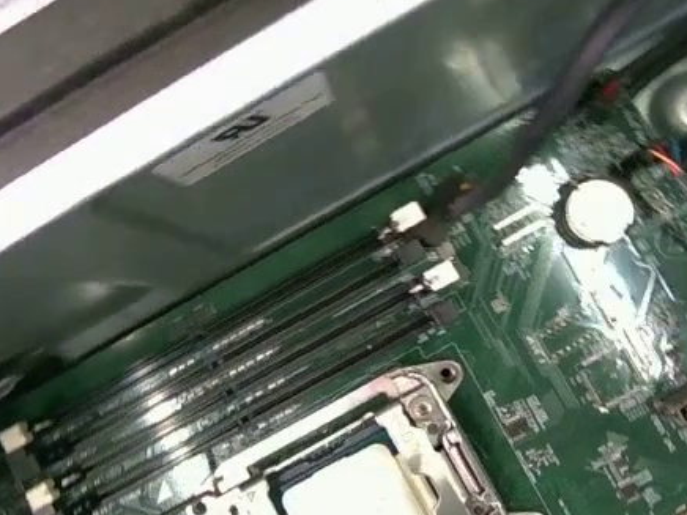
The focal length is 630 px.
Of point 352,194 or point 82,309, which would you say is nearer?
point 82,309

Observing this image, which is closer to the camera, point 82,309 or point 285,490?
point 82,309

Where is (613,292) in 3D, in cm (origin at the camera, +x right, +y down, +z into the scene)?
(8.7, 1.1, 20.3)

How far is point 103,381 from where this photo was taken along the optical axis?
0.684ft

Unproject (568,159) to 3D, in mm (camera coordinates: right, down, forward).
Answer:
(73, -32, 207)

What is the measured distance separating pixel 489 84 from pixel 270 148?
0.070 meters

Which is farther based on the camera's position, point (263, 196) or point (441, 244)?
point (441, 244)

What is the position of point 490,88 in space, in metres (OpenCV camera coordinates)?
(0.039, -0.044, 0.166)

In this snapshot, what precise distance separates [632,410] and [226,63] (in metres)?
0.187

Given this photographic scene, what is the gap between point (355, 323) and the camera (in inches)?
8.00

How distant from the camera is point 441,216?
0.609 ft

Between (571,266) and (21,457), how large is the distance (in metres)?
0.186

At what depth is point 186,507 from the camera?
203 mm

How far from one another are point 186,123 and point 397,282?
146 millimetres

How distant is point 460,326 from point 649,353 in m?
0.061

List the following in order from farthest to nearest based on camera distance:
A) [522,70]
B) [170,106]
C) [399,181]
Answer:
[399,181] → [522,70] → [170,106]

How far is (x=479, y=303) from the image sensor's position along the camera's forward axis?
20.5 centimetres

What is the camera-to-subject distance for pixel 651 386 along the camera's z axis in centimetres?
20.0

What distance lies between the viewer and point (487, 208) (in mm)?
207

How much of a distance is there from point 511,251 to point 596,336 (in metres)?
0.039

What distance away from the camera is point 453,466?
0.195m

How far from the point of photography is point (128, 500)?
0.205 metres

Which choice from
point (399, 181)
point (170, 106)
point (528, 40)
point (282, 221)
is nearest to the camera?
point (170, 106)
